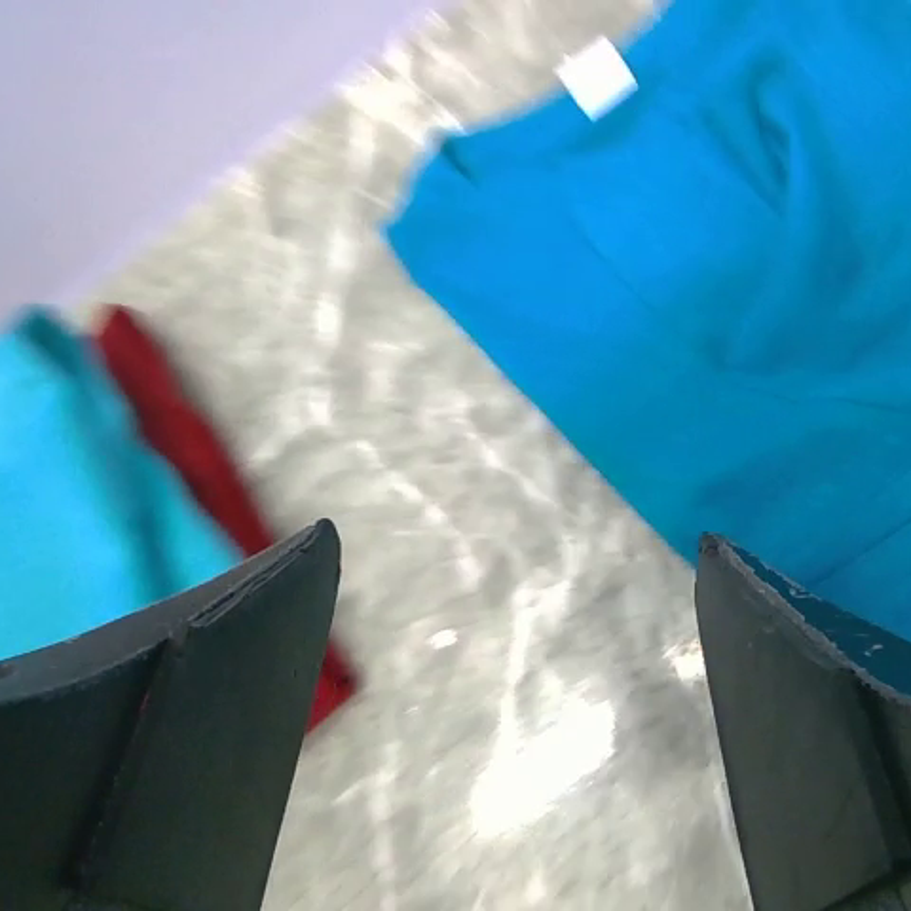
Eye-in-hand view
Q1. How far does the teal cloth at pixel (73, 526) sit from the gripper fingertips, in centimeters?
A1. 19.8 cm

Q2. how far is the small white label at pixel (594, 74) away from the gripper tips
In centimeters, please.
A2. 26.0 cm

